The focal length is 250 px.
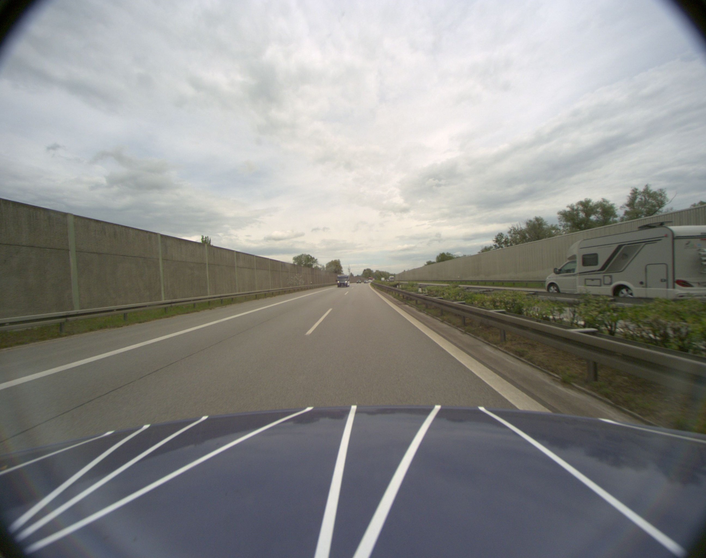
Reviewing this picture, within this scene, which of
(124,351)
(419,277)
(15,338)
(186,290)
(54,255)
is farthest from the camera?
(419,277)

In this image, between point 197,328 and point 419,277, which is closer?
point 197,328

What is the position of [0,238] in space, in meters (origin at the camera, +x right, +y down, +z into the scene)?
(-10.68, -1.31, 7.48)

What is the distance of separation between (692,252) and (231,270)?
24.1 metres

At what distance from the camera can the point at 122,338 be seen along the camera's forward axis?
770 centimetres

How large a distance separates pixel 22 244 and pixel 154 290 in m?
5.19

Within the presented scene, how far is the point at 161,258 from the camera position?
44.1 ft

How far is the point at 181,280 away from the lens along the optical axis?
1481cm

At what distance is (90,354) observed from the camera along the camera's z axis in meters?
6.00

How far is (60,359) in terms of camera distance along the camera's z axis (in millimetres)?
5604

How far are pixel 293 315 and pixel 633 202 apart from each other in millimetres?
60444

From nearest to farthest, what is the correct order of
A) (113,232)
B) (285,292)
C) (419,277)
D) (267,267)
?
(113,232), (267,267), (285,292), (419,277)

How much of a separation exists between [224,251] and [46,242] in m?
11.0

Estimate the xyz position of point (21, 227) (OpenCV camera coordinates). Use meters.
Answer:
(-10.66, -1.75, 7.95)

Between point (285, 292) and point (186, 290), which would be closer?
point (186, 290)

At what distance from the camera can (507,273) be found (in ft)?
97.0

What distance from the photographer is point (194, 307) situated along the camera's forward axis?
1346 centimetres

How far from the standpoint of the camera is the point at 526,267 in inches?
1026

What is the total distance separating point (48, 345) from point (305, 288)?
1372 inches

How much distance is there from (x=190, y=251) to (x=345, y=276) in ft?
122

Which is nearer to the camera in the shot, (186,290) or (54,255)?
(54,255)

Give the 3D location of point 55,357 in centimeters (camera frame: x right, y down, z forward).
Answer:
(-699, 177, 580)

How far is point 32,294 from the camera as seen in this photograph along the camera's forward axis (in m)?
8.13
